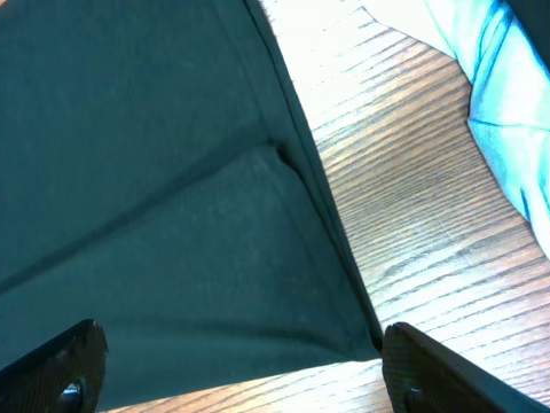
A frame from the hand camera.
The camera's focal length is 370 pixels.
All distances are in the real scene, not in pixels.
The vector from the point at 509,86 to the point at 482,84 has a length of 1 centimetre.
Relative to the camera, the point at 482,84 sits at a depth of 20 centimetres.
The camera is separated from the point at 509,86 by 19 centimetres.
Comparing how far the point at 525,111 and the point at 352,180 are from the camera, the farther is the point at 352,180.
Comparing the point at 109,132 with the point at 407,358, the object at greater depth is the point at 109,132.
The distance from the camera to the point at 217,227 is 26 centimetres.
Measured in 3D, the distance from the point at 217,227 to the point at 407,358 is 19 centimetres.
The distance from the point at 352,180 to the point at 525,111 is 9 centimetres.
